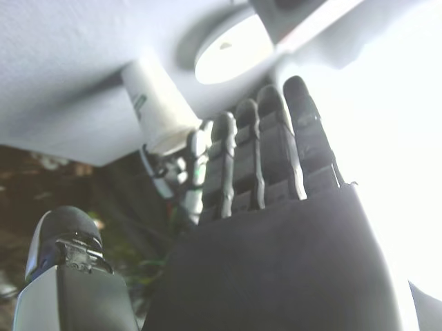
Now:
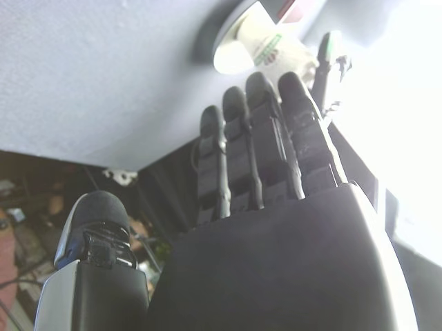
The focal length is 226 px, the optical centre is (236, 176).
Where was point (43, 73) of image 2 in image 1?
[23, 57]
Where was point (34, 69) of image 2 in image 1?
[14, 52]
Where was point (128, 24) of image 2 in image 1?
[123, 20]
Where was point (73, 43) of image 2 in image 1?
[63, 30]
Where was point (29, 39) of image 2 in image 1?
[16, 21]
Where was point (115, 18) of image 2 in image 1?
[111, 13]
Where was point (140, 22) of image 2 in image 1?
[135, 20]
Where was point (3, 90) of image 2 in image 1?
out of view
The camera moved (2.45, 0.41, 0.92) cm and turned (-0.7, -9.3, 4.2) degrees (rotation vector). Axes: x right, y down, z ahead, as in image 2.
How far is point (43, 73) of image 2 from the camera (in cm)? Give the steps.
Same point in image 1: (23, 57)
Lens distortion: too large to triangulate
Depth by eye ≈ 22.8 cm
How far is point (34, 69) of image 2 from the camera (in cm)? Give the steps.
Same point in image 1: (14, 52)
Lens distortion: too large to triangulate
Depth by eye ≈ 21.8 cm
